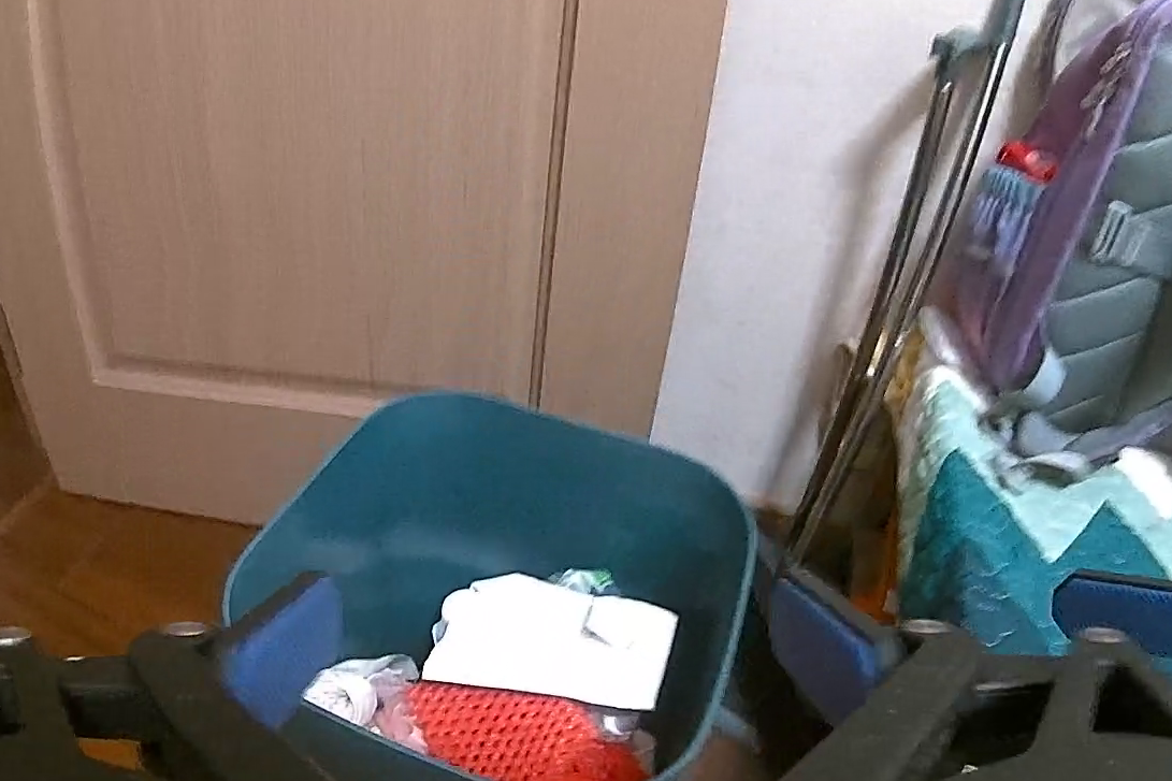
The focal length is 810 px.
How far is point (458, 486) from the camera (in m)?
0.515
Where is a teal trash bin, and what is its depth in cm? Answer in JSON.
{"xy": [511, 501], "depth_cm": 51.6}
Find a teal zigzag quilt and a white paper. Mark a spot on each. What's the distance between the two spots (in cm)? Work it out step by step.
Teal zigzag quilt: at (1048, 557), depth ≈ 51.0 cm
White paper: at (554, 634), depth ≈ 43.0 cm
Difference in the image plane ≈ 36.7 cm
Depth difference = 51.0 - 43.0 = 8.0 cm
Distance = √(difference in the image plane² + depth difference²) = √(36.7² + 8.0²) = 37.6 cm
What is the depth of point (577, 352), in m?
0.812
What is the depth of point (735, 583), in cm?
40.3
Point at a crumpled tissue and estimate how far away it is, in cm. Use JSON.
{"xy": [351, 685], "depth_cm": 44.4}
